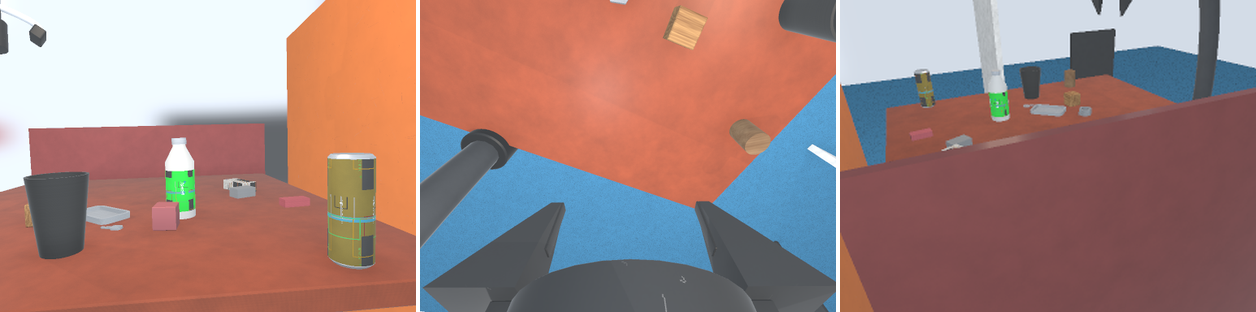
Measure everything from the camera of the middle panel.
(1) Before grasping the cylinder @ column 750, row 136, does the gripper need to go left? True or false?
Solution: False
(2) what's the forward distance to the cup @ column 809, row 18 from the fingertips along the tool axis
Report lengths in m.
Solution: 0.229 meters more.
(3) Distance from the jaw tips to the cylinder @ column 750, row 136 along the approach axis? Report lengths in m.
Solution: That'd be 0.244 meters.
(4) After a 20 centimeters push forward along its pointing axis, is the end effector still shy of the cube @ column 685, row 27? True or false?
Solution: True
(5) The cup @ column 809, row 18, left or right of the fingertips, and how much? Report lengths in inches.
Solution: It's 9.1 inches to the right.
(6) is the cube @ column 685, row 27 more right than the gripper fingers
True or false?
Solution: True
